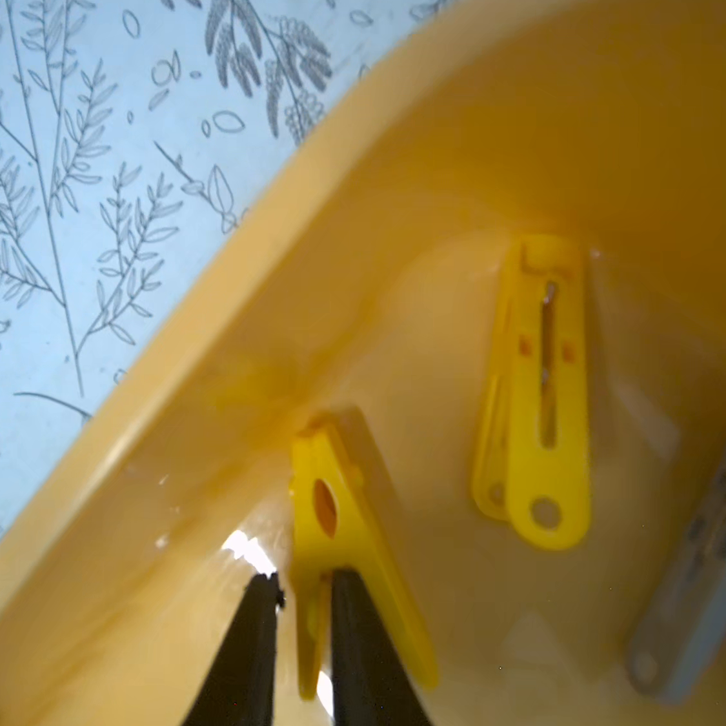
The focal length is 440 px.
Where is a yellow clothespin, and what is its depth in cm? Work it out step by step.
Position in the image: (530, 457)
Edges: (530, 235), (530, 542)
Apparent size = 542 - 235 = 307 px
True size ≈ 5.5 cm
Distance from the camera = focal length * true size / apparent size = 440 * 5.5 / 307 = 7.9 cm
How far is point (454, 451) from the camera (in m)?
0.100
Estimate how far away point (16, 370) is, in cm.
12.8
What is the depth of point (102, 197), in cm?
12.3
